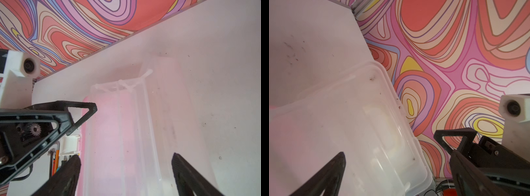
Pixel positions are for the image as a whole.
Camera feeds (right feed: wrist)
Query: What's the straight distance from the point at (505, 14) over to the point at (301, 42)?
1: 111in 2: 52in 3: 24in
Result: 3
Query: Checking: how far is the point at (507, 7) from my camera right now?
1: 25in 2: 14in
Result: 2
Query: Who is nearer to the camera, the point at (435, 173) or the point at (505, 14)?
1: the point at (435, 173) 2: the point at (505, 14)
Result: 2
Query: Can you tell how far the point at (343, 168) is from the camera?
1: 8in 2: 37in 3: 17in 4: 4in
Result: 4
